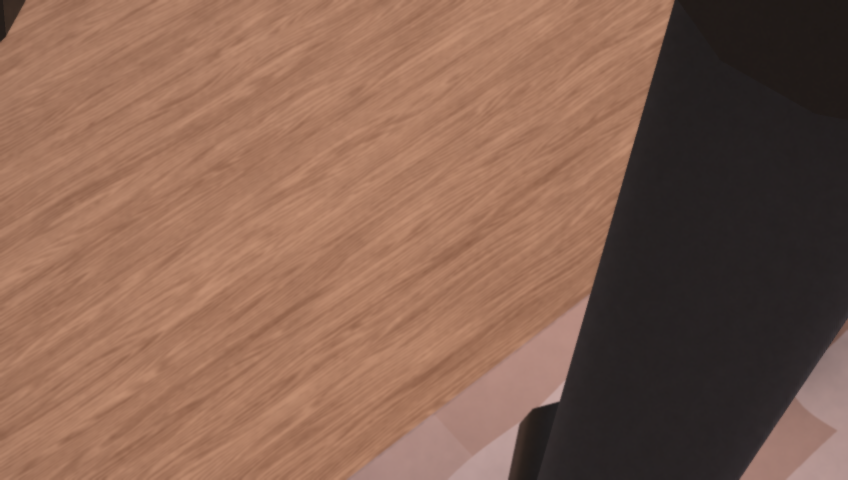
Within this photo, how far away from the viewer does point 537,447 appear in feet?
1.814

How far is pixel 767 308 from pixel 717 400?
5.3 cm

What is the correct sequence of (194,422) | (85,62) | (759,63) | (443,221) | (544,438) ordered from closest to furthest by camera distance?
(759,63) → (544,438) → (194,422) → (443,221) → (85,62)

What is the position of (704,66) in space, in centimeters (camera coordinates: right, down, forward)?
(5.7, -3.5, 25.0)

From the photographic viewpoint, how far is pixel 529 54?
168.0cm

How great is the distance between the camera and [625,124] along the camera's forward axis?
1617 mm

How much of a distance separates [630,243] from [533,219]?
4.011ft

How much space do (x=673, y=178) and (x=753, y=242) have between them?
23 millimetres

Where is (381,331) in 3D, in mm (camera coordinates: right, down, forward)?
(-50, 108, 1448)

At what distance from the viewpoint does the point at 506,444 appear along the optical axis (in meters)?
0.680

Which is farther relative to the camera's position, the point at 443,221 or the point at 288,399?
the point at 443,221

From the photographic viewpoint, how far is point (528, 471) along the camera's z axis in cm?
54.9

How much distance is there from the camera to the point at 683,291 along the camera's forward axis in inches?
12.01

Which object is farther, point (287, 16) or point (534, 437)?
point (287, 16)

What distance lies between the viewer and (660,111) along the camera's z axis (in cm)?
27.8

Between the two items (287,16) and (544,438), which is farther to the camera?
(287,16)

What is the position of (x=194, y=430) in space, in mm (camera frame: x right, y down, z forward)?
(-259, 215, 1379)

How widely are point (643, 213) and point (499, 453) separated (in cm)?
39.6

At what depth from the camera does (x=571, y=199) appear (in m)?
1.552

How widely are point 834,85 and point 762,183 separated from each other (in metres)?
0.054

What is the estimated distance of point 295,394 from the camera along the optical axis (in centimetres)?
140.4

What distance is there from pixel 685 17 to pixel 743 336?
94 mm

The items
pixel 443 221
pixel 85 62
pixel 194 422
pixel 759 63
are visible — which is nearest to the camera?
pixel 759 63
